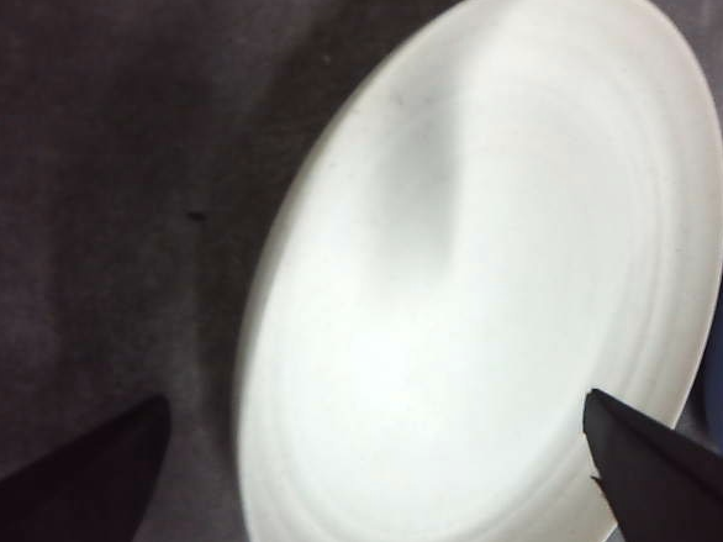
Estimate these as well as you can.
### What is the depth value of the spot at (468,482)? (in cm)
20

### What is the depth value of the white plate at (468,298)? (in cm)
18

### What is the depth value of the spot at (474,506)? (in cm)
20

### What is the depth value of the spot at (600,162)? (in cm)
20

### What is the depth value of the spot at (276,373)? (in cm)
14

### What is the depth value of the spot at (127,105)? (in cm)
11

